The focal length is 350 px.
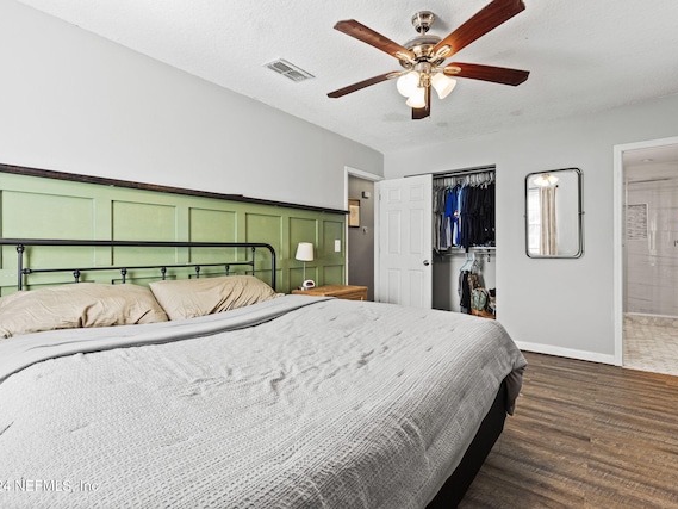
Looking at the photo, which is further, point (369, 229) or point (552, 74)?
point (369, 229)

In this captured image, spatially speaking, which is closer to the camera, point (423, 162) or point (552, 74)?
point (552, 74)

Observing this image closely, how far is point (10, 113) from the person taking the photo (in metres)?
2.02

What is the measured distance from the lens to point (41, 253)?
2.10 m

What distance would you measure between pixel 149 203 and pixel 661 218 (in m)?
7.10

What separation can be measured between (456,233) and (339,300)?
2.63 m

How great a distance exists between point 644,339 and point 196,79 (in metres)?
5.76

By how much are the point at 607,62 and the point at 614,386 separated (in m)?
2.59

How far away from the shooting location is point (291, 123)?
369cm

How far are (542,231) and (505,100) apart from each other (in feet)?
4.95

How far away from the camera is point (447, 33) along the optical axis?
7.41 feet

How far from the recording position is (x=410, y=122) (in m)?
3.88

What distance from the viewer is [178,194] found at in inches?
108

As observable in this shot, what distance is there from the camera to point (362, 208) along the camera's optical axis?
17.0 ft

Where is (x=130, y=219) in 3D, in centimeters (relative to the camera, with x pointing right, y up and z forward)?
(-145, 24, 248)

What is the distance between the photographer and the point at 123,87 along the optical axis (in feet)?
8.05

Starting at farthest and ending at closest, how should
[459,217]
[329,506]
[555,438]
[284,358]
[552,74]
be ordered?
[459,217], [552,74], [555,438], [284,358], [329,506]

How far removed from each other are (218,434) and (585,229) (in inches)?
161

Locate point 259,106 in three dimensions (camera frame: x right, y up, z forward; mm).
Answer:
(-756, 1407, 3366)

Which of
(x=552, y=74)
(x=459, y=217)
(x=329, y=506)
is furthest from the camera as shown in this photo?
(x=459, y=217)

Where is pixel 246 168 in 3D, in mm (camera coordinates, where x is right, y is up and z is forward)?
(-850, 789, 3252)

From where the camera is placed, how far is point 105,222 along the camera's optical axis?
2356mm

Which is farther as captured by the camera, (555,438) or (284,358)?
(555,438)
